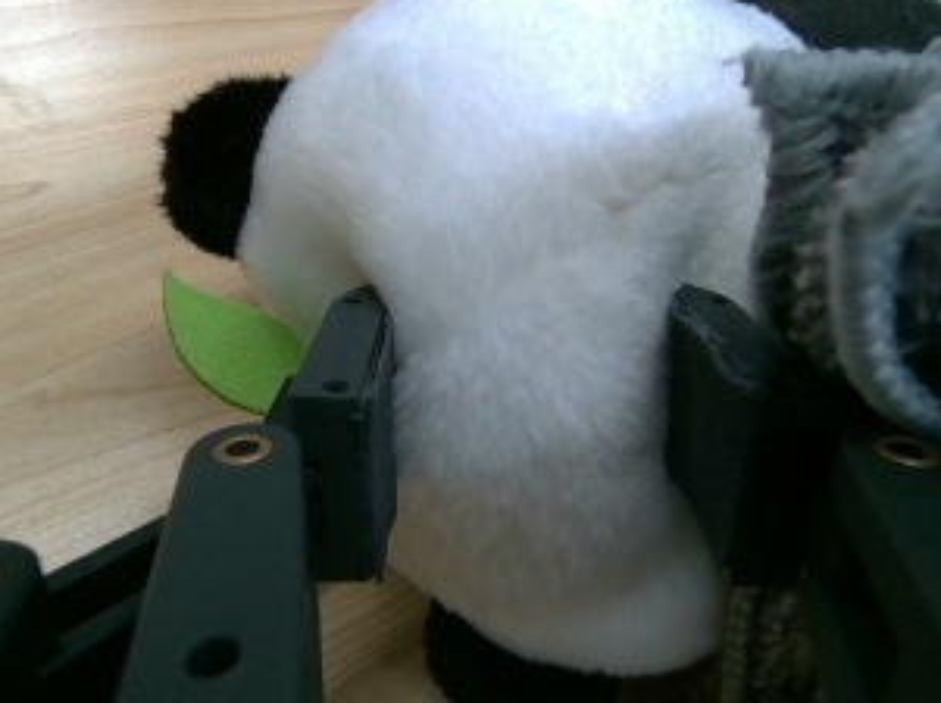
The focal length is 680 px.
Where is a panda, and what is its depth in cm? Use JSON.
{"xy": [533, 423], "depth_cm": 8.8}
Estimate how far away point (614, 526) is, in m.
0.088
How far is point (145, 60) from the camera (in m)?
0.210
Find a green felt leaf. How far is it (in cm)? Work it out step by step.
Position in the image: (223, 342)
Edges: (197, 377), (240, 305)
Size in pixels = sqrt((240 - 197)^2 + (377 - 305)^2) = 84 px
True size ≈ 1.8 cm
Depth = focal length * true size / size in pixels = 680 * 1.8 / 84 = 14.6 cm
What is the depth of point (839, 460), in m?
0.065
